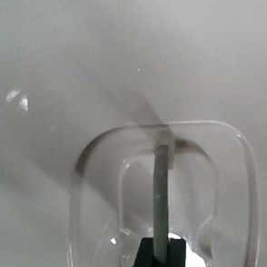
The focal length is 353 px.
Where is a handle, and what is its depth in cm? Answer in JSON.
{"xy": [161, 189], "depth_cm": 15.6}
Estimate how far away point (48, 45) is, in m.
0.166
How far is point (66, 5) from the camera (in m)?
0.163
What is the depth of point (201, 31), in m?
0.178
